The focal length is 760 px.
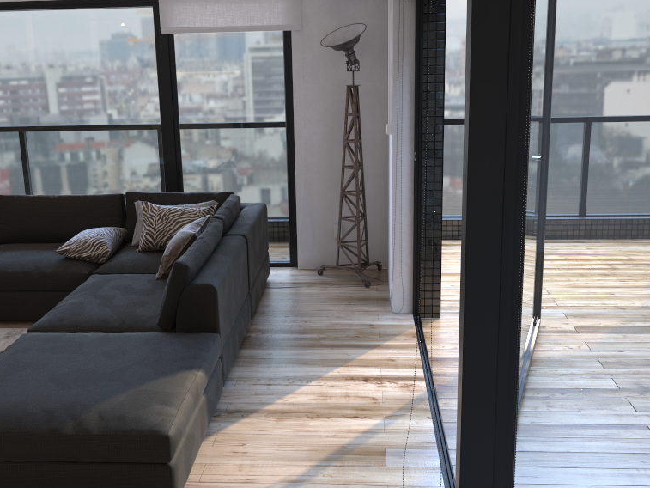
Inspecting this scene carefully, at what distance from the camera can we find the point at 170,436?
108 inches

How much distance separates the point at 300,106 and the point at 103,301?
2.26 metres

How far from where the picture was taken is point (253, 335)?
4.58 m

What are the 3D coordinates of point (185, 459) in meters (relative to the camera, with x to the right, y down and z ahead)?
(-0.54, 0.84, 2.96)

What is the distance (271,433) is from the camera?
11.2 ft

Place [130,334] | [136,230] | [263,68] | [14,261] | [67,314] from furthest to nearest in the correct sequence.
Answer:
[263,68] > [136,230] > [14,261] > [67,314] > [130,334]

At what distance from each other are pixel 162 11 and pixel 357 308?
255 cm

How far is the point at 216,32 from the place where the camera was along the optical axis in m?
5.47

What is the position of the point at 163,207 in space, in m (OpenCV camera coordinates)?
(-1.08, -0.24, 5.05)

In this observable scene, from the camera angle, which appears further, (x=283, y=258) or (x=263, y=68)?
(x=283, y=258)

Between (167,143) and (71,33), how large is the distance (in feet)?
3.52

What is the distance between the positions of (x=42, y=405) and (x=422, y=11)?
299 centimetres

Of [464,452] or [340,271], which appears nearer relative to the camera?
[464,452]

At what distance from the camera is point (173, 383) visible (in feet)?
10.2

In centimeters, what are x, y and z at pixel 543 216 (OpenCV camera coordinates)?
(61, -8, 213)

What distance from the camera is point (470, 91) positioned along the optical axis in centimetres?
202

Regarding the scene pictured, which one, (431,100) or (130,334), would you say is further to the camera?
(431,100)

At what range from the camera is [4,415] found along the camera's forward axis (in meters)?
2.84

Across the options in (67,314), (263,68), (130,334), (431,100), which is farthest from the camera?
(263,68)

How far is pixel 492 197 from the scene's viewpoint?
208cm

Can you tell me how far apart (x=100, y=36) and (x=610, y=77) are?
4.46m

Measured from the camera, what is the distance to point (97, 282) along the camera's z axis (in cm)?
440

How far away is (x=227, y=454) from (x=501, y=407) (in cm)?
144
